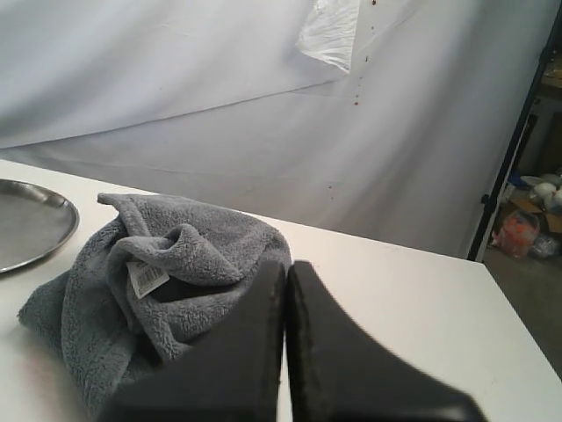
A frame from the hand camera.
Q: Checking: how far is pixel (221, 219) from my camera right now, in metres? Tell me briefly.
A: 0.51 m.
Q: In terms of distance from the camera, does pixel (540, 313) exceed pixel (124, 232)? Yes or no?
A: yes
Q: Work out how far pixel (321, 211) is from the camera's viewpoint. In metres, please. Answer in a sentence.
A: It's about 1.31 m away.
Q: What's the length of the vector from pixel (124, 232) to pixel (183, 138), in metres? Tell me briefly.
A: Around 0.84 m, point to point.
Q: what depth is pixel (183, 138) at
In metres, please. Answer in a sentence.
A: It's roughly 1.25 m from the lens.
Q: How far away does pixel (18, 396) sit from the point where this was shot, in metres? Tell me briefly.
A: 0.34 m or so.
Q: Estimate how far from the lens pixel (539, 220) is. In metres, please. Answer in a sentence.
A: The depth is 2.11 m.
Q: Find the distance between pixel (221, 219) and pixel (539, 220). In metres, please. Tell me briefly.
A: Somewhere around 2.08 m.
